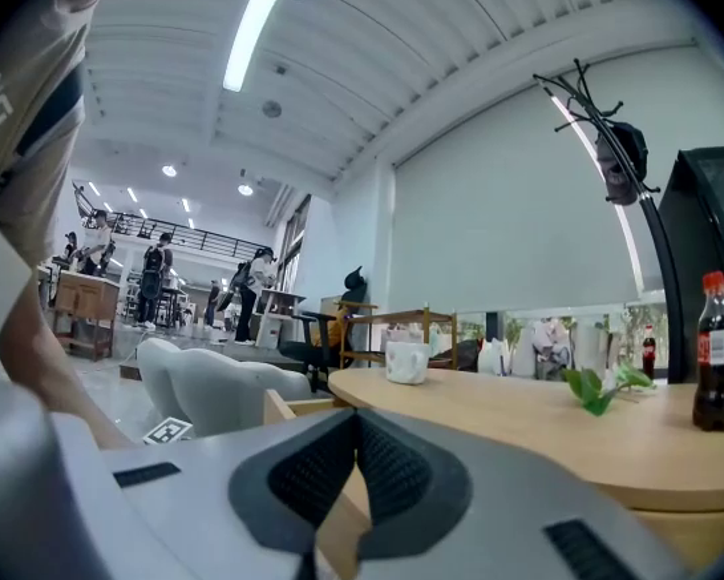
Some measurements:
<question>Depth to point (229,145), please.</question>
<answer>It's about 220.3 centimetres away.</answer>
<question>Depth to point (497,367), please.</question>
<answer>It's about 85.1 centimetres away.</answer>
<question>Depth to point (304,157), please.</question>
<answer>It's about 265.8 centimetres away.</answer>
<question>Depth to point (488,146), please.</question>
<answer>It's about 131.8 centimetres away.</answer>
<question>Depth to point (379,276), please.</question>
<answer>It's about 189.5 centimetres away.</answer>
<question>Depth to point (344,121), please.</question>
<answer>It's about 207.9 centimetres away.</answer>
